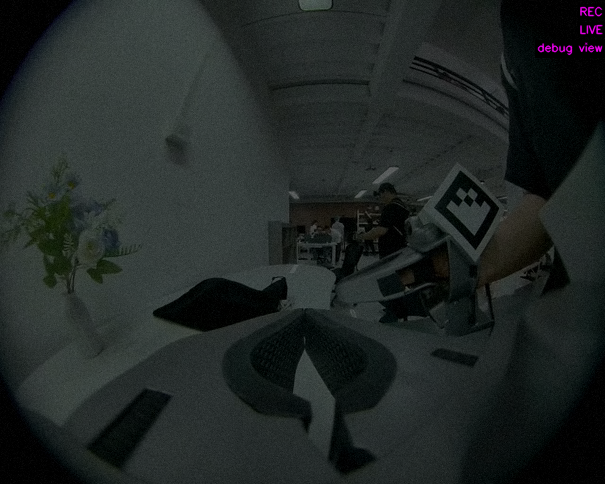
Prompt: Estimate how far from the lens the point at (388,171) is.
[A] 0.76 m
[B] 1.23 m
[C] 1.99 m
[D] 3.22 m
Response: [D] 3.22 m

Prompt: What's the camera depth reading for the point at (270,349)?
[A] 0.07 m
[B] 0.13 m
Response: [A] 0.07 m

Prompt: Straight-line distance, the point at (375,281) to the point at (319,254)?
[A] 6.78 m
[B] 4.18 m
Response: [B] 4.18 m

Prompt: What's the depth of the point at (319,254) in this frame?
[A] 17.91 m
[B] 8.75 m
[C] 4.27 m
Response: [C] 4.27 m

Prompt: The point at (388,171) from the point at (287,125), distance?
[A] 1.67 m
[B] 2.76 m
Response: [B] 2.76 m

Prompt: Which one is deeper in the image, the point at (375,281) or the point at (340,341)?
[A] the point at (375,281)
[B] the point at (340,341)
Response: [A] the point at (375,281)

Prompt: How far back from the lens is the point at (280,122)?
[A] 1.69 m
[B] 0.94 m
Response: [A] 1.69 m

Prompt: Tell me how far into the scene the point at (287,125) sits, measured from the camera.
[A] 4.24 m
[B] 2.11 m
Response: [B] 2.11 m

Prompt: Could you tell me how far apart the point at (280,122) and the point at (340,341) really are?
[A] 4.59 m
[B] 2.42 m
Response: [B] 2.42 m

